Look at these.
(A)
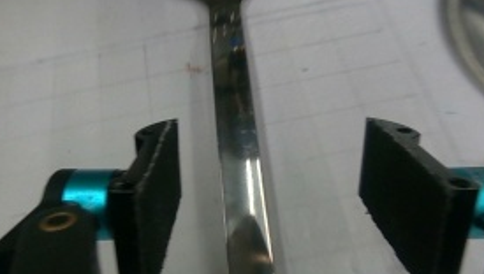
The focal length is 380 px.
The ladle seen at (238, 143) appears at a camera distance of 16.4cm.
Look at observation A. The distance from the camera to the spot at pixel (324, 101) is 17.5cm.
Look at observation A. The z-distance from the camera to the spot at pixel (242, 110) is 17.2cm.
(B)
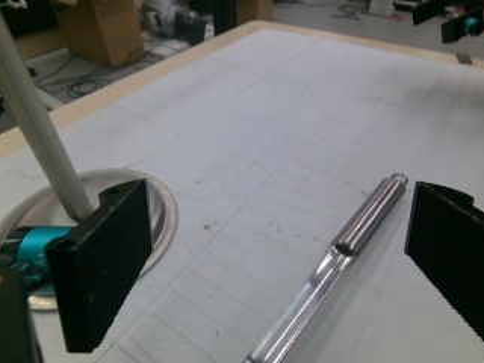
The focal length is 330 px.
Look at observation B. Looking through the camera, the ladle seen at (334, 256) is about 24.7cm away.
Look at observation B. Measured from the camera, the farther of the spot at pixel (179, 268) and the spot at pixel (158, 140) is the spot at pixel (158, 140).
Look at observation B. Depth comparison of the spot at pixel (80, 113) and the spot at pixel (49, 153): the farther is the spot at pixel (80, 113).
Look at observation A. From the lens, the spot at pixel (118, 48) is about 20.0cm away.
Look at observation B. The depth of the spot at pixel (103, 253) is 7.3cm.
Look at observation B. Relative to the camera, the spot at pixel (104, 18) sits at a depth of 188.3cm.
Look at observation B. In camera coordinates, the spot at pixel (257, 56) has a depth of 56.7cm.
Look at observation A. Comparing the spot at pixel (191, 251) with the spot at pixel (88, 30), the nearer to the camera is the spot at pixel (191, 251).
